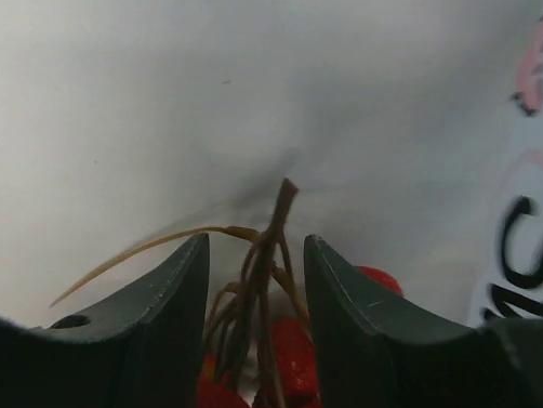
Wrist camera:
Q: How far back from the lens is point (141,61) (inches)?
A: 5.0 in
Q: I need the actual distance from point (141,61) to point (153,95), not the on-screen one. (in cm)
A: 1.1 cm
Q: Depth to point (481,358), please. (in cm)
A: 3.8 cm
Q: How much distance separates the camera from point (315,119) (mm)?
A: 159 mm
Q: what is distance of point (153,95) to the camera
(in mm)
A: 135 mm
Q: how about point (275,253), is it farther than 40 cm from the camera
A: No
